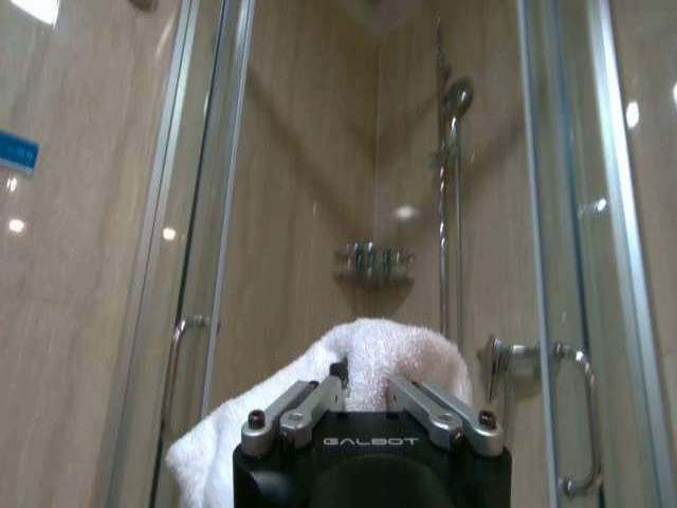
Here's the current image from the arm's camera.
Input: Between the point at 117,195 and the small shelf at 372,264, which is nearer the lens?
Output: the point at 117,195
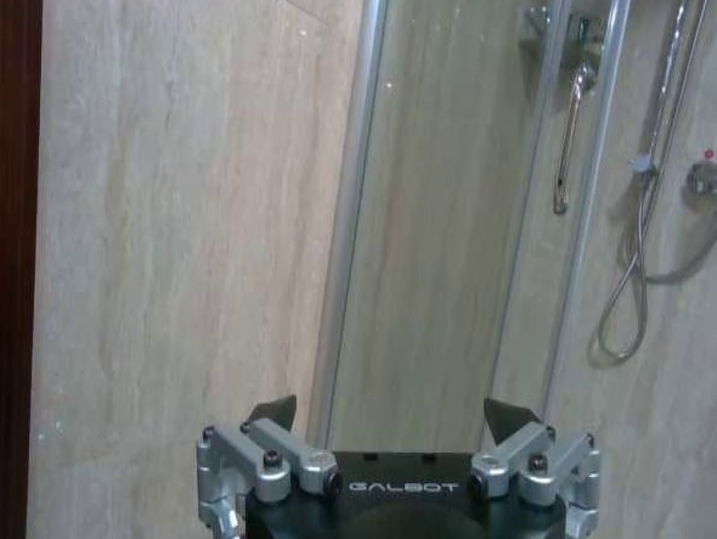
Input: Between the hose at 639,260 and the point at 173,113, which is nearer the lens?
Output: the point at 173,113
